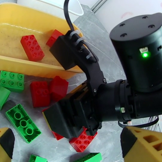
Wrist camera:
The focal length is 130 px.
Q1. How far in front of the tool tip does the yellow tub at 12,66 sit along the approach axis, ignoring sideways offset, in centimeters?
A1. 13.1 cm ahead.

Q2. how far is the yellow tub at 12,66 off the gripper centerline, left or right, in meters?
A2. 0.100 m left to line up with the yellow tub at 12,66.

